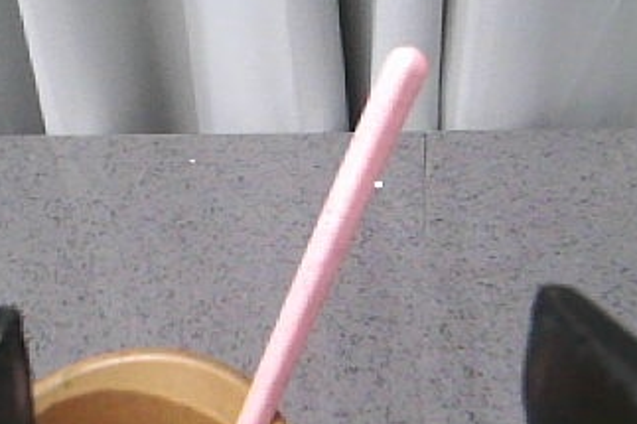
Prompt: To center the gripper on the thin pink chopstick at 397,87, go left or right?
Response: Right

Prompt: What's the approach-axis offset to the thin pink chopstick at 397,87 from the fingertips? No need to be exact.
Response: 9 cm

